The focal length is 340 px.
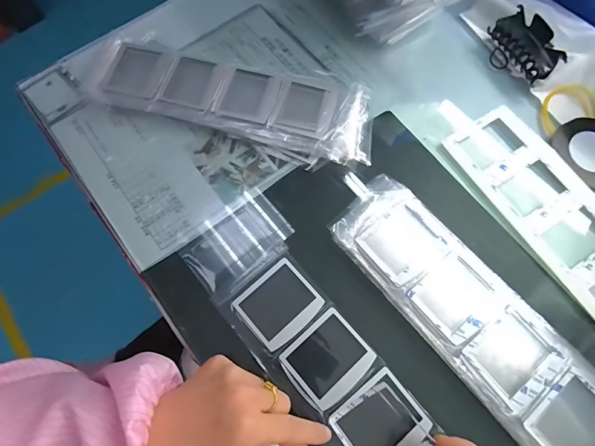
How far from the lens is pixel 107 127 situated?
15.23 inches

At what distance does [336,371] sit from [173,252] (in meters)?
0.192

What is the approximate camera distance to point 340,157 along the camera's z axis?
1.206 ft

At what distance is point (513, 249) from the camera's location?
0.336 metres

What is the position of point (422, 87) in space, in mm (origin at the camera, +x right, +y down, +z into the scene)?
(152, -164, 414)

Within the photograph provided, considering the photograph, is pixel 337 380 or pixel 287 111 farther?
pixel 287 111

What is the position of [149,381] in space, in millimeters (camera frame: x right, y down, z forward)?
(-110, 118, 254)

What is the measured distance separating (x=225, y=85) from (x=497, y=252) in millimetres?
338

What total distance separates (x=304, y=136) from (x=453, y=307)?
8.77 inches

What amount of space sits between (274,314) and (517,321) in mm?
214

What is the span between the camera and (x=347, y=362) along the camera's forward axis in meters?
0.300

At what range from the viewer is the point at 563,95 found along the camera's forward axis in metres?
0.389

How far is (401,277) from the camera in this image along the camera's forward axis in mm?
310

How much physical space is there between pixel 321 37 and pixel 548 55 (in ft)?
0.856

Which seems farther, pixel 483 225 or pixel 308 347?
pixel 483 225

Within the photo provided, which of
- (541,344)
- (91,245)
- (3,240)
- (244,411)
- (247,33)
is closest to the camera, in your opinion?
(244,411)

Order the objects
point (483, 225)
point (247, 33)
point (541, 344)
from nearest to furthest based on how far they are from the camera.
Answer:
point (541, 344)
point (483, 225)
point (247, 33)

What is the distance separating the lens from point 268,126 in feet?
1.206

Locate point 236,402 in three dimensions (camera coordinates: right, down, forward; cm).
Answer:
(-4.2, 12.4, 23.6)

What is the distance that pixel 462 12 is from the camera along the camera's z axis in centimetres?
44.5

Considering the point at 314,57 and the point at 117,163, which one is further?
the point at 314,57

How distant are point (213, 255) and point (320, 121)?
18.0 cm

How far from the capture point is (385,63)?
0.427 meters
